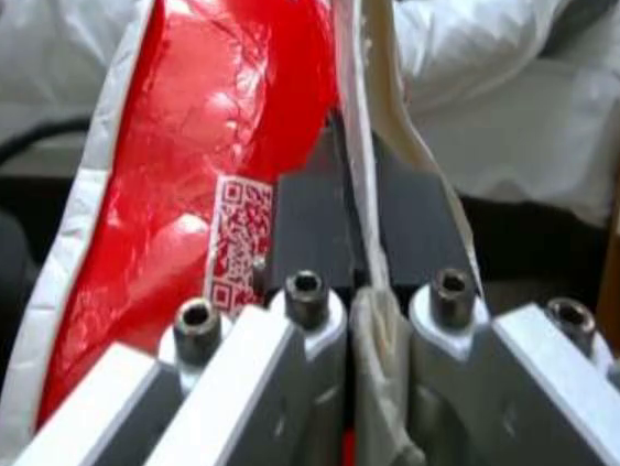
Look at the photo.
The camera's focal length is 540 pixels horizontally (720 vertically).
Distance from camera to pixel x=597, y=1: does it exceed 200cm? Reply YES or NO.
NO
